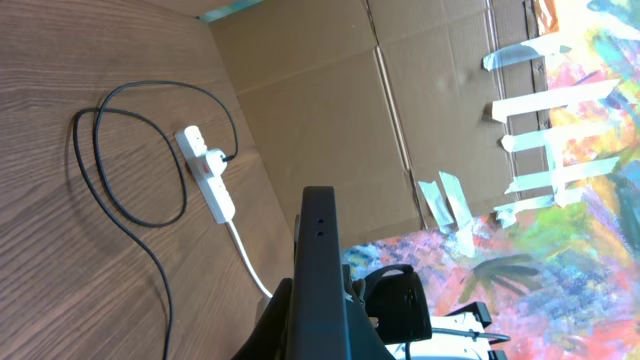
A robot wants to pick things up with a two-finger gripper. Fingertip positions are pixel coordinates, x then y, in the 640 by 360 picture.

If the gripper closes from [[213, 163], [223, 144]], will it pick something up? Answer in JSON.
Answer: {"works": false, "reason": "slips"}

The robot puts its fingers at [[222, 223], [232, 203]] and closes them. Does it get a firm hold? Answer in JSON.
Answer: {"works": false, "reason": "finger_hits_object"}

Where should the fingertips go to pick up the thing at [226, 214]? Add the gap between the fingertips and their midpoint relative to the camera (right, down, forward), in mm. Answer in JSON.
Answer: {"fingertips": [[220, 146], [226, 175]], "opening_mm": 62, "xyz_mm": [-198, -39, 662]}

